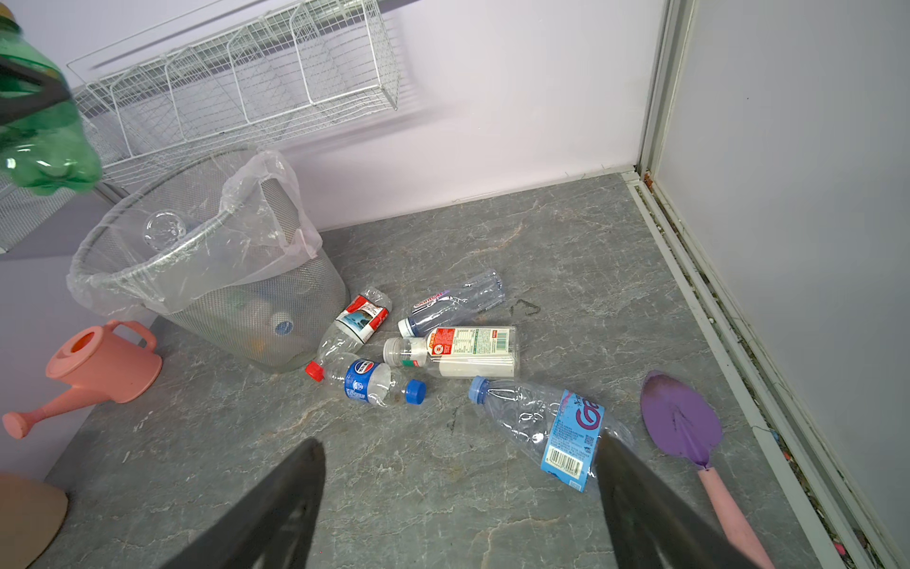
- If I tell someone standing where the camera is to look left of the purple trowel at (681, 423) to find the red label at (458, 347), is that correct advice?
- yes
- If the red label at (458, 347) were spun around to face directly away from the purple trowel at (681, 423), which side of the picture would it be facing, right or left?
- left
